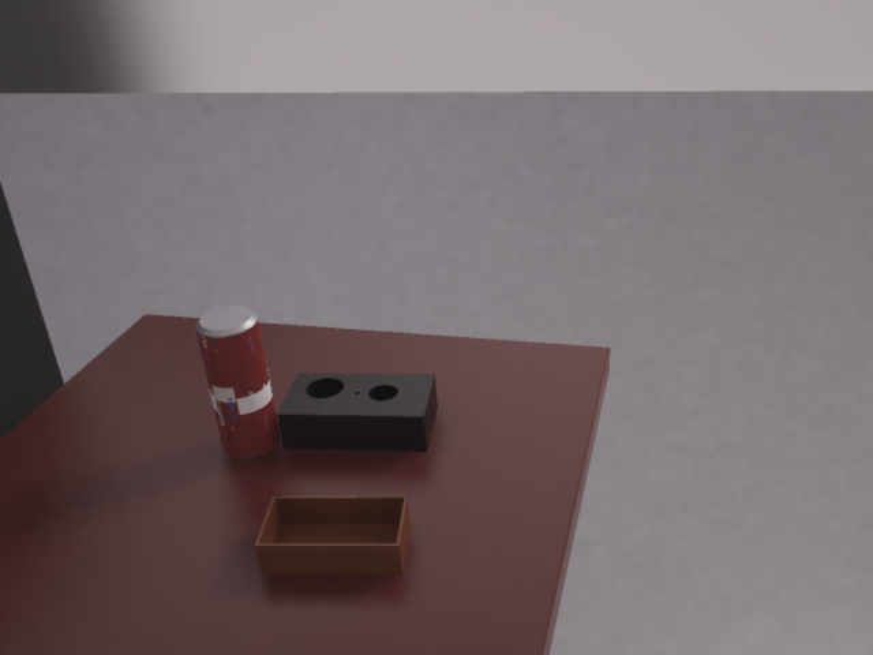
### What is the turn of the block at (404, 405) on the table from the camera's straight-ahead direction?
80 deg

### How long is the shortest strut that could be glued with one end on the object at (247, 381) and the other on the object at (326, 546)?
0.094 metres

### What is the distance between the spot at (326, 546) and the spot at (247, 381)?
0.180 metres

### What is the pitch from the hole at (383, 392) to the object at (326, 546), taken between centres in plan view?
0.165 metres

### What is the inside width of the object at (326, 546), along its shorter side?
0.053 metres

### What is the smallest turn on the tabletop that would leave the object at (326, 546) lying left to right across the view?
5 deg

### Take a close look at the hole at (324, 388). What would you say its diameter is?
0.036 metres

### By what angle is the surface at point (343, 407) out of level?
0 deg

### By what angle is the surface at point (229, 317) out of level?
0 deg

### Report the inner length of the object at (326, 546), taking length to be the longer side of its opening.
0.105 metres

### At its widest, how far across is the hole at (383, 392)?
0.028 metres

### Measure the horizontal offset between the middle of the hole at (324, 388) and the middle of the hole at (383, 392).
0.057 metres

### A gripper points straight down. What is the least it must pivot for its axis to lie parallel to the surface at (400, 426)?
0 deg

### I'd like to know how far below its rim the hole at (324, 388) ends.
0.016 metres

